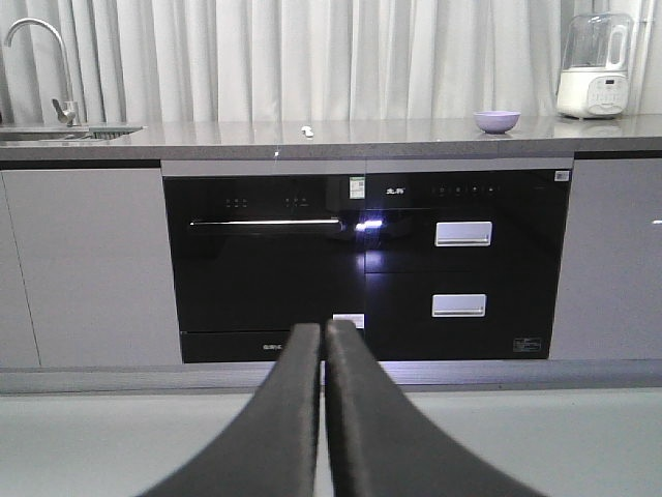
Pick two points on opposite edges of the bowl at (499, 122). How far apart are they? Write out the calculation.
True size: about 11.2 cm
Opposite edges: (476, 122), (516, 122)
Size in the image = 516 - 476 = 40 px
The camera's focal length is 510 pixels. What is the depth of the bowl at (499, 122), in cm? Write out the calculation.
Depth = focal length * true size / size in the image = 510 * 11.2 / 40 = 142.8 cm
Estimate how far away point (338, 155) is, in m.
1.443
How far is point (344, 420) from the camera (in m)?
0.086
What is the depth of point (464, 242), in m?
1.532
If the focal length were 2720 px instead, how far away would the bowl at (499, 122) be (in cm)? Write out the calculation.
Depth = focal length * true size / size in the image = 2720 * 11.2 / 40 = 761.6 cm
